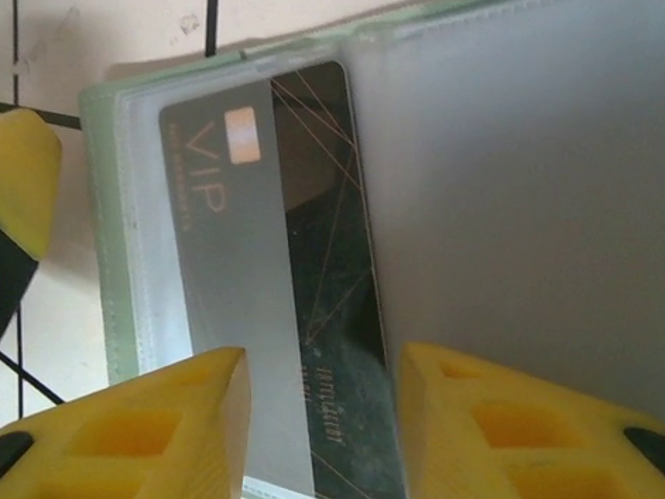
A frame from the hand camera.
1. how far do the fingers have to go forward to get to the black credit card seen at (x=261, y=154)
4.0 cm.
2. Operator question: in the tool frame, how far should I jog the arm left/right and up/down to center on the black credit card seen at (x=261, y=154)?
1.2 cm to the left / 2.2 cm up.
